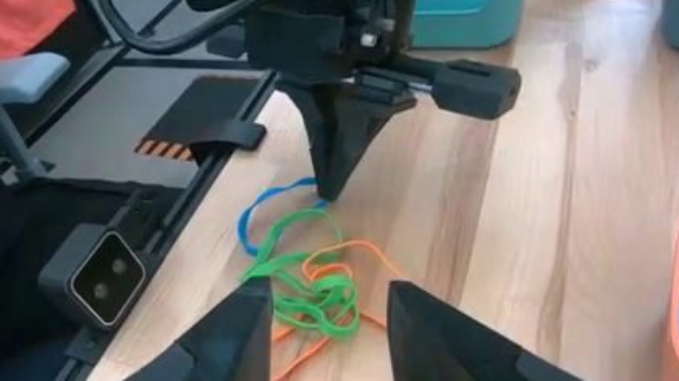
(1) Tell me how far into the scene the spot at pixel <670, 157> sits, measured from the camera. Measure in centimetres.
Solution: 32.4 centimetres
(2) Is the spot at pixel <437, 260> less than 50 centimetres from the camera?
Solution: yes
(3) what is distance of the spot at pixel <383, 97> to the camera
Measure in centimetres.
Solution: 27.8 centimetres
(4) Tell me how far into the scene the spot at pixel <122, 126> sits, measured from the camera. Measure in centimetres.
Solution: 189.2 centimetres
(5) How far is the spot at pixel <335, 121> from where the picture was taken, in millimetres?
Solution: 306 millimetres
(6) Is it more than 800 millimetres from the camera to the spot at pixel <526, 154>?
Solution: no
